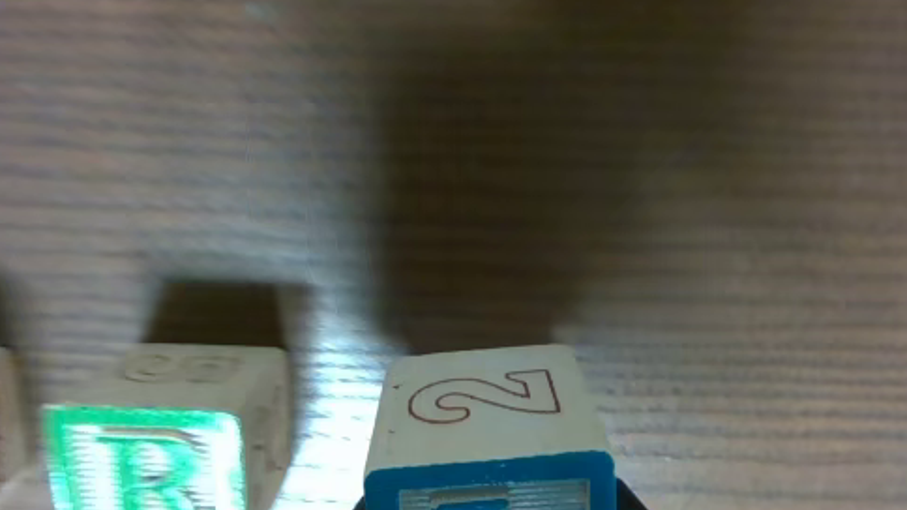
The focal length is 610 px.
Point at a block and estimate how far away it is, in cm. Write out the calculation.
Pixel: (491, 490)
Opposite edges: (368, 509), (614, 484)
Apparent size = √((614 - 368)² + (509 - 484)²) = 247 px
True size ≈ 3.2 cm
Distance = focal length × true size / apparent size = 610 × 3.2 / 247 = 7.9 cm
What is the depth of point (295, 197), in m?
0.115
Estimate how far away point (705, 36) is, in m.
0.111
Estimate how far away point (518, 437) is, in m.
0.080
